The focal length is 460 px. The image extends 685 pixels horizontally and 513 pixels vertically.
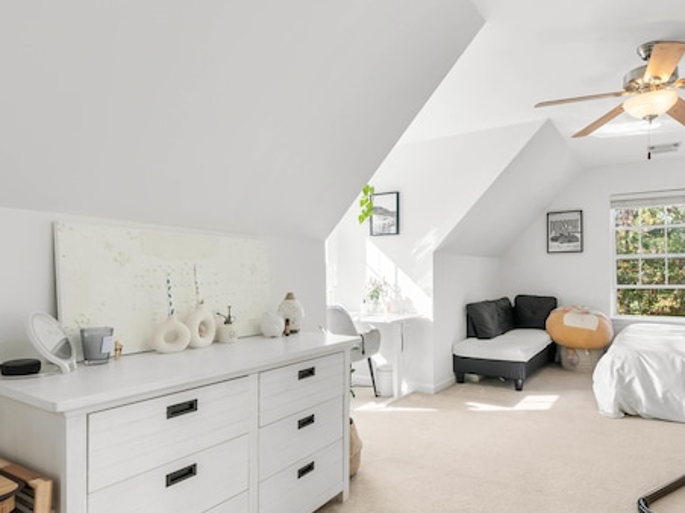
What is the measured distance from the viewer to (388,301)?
460 cm

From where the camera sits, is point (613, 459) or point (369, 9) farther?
point (613, 459)

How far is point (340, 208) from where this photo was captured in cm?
288

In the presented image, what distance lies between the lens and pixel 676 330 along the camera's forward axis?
4429 mm

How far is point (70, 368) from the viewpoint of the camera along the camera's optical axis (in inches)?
62.3

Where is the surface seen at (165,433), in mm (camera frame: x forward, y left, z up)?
(1481, 551, -562)

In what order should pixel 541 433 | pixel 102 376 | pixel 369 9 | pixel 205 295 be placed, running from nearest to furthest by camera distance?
1. pixel 102 376
2. pixel 369 9
3. pixel 205 295
4. pixel 541 433

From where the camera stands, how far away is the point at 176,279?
217cm

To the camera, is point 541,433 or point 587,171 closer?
point 541,433

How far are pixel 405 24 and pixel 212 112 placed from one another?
92cm

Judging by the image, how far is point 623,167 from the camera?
5272mm

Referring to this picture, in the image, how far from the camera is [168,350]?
1.99 m

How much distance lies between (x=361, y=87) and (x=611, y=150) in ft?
12.3

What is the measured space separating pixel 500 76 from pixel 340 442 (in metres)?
2.51

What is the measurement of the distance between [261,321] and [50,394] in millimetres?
1231

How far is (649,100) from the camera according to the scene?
258 cm

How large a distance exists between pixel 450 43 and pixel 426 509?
2312mm

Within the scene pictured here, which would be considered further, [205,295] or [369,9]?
[205,295]

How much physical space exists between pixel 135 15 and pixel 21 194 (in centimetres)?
73

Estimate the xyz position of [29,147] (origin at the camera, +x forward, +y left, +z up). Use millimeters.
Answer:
(1611, 999, 346)

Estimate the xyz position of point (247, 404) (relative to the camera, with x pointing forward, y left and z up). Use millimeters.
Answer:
(1747, 351, -563)

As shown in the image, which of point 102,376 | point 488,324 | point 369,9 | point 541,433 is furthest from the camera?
point 488,324

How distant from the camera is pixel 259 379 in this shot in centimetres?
181
